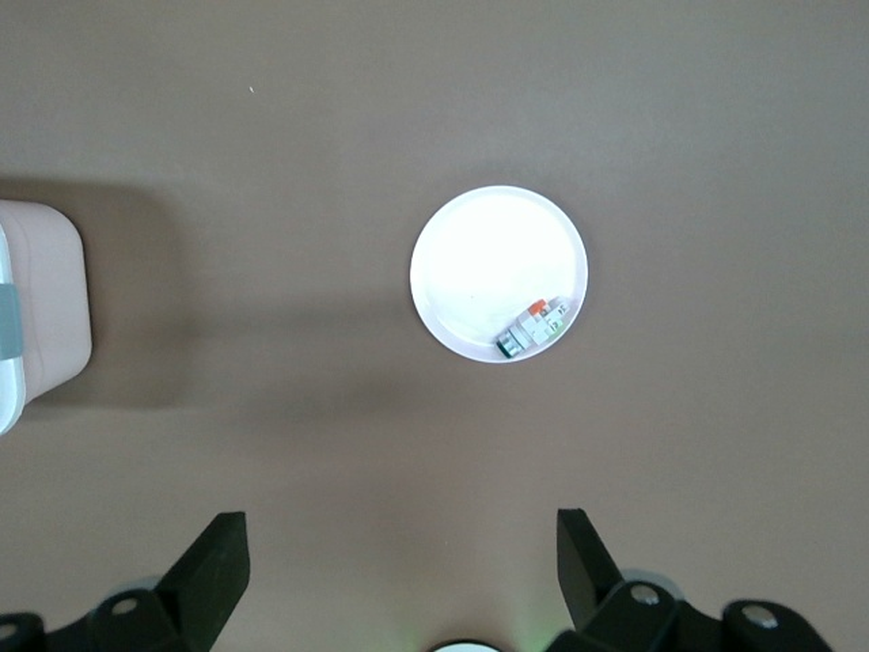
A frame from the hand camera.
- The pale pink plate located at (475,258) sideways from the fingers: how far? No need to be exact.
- right by 55 mm
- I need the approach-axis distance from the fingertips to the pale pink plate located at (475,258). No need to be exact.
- 408 mm
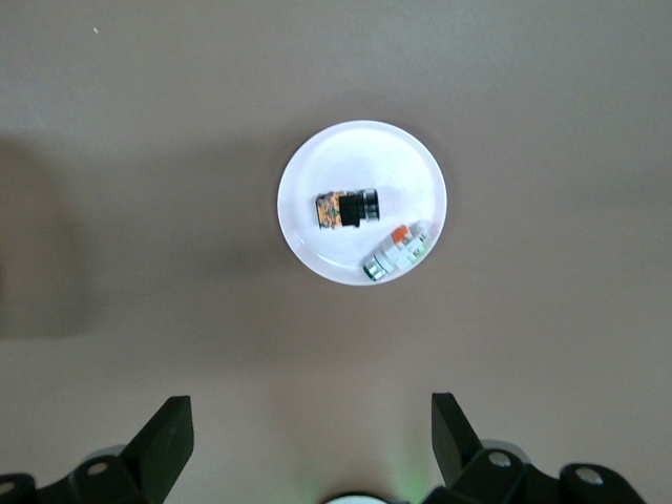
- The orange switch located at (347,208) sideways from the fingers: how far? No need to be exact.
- right by 23 mm
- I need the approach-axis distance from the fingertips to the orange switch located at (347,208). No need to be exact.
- 278 mm
